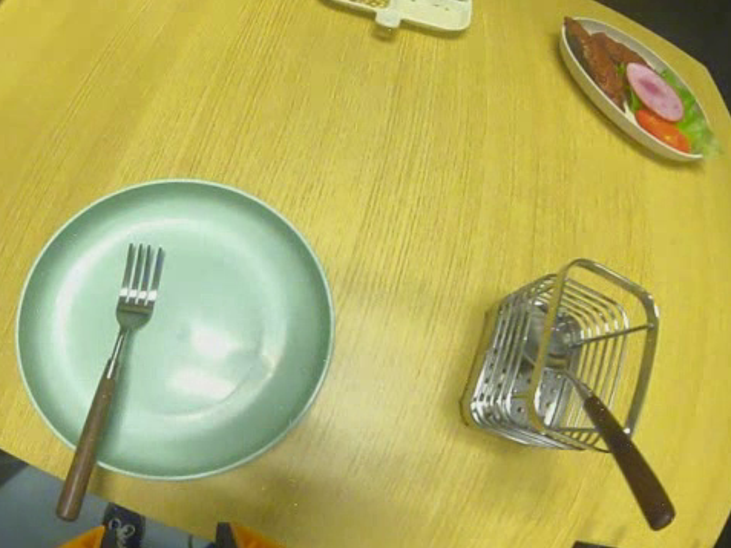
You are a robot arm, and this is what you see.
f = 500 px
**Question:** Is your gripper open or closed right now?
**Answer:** It looks open.

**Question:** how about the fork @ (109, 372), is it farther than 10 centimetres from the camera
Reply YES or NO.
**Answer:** YES

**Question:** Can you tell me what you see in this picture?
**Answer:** A wooden table holds a pale green plate with a wooden-handled fork on it, a metal wire basket with a utensil inside, an oval dish of food, and part of a white item at the top edge.

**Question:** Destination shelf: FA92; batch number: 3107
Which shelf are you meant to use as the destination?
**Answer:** Shelf FA92

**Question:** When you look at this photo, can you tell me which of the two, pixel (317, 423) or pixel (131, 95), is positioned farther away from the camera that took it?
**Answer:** Pixel (131, 95)

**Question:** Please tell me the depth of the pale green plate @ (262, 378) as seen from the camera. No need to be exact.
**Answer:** 31 centimetres

